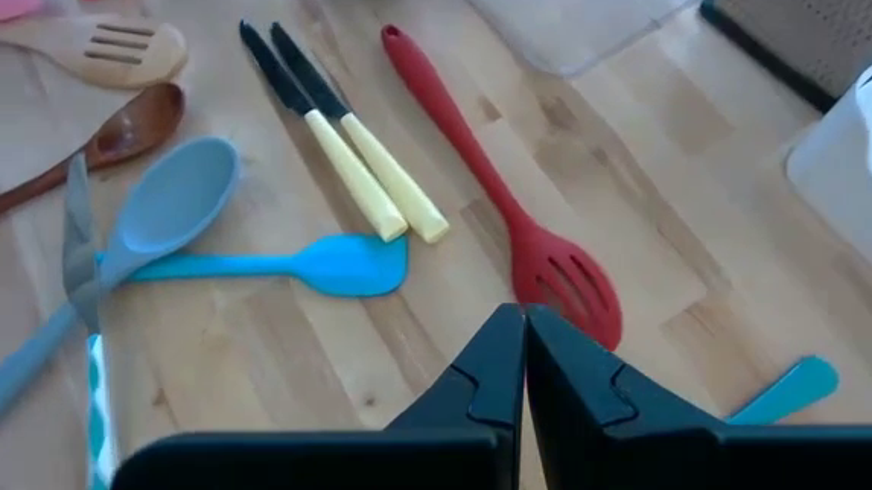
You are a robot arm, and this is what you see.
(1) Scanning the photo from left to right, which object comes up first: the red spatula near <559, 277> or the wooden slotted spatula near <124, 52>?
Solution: the wooden slotted spatula
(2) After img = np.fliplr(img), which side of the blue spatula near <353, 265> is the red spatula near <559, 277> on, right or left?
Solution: left
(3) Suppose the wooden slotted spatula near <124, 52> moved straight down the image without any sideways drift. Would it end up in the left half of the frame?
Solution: yes
